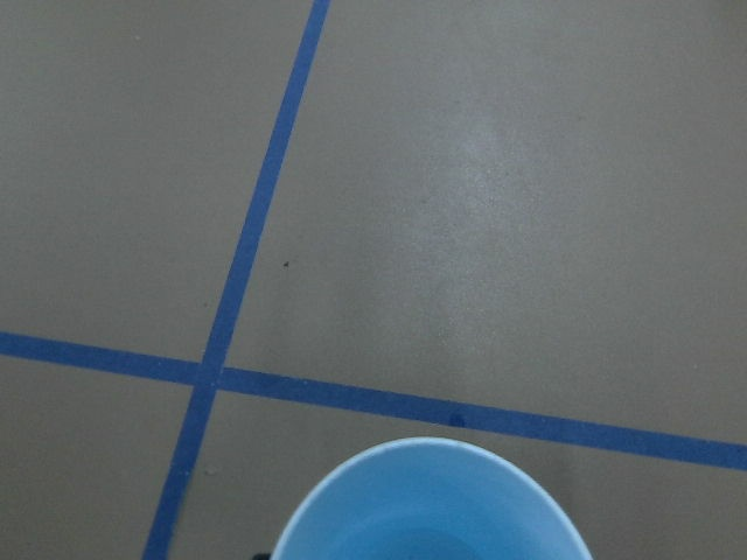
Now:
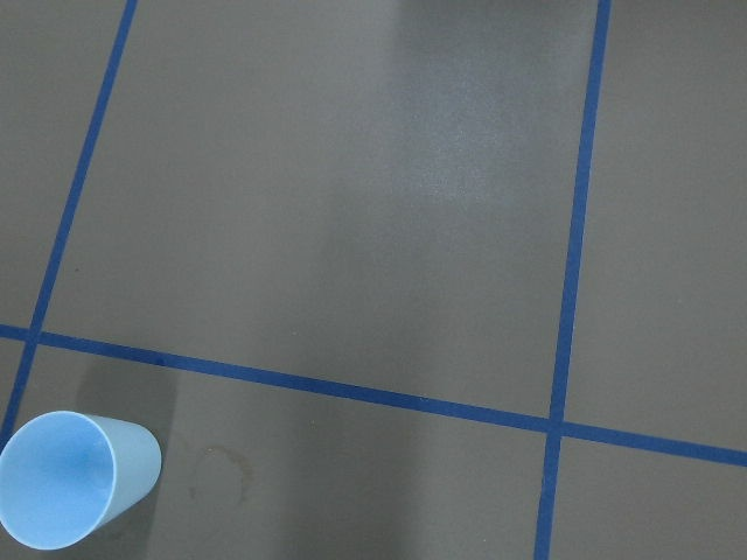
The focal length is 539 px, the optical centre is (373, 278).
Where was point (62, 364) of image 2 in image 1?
[267, 427]
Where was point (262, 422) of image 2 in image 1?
[677, 534]
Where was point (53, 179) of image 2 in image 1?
[240, 133]
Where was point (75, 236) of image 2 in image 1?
[281, 213]
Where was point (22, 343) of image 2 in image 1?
[189, 389]
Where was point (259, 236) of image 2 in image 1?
[592, 212]
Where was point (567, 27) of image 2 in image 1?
out of view
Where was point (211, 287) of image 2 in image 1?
[528, 290]
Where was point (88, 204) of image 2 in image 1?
[300, 168]
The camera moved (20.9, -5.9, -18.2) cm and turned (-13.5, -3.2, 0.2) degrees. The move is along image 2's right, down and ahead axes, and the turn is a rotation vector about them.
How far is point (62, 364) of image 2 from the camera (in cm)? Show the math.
Same point in image 1: (267, 427)
Lens distortion: small
Without the rotation = (267, 427) rotated by (13.5, 3.2, -0.2) degrees = (302, 296)
Disparity in x = 302 - 62 = 240 px
Pixels from centre = 302 - 373 = -71 px
Depth = (focal length · move right - pixels from centre · move ahead) / disparity = (539 · 20.9 - (-71) · (-18.2)) / 240 = (11265.1 - 1292.2) / 240 = 9972.9 / 240 = 41.6 cm
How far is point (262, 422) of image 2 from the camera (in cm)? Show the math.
Same point in image 1: (677, 534)
Lens distortion: small
Without the rotation = (677, 534) rotated by (13.5, 3.2, -0.2) degrees = (693, 396)
Disparity in x = 693 - 262 = 431 px
Pixels from centre = 693 - 373 = 320 px
Depth = (focal length · move right - pixels from centre · move ahead) / disparity = (539 · 20.9 - 320 · (-18.2)) / 431 = (11265.1 - (-5824)) / 431 = 17089.1 / 431 = 39.6 cm
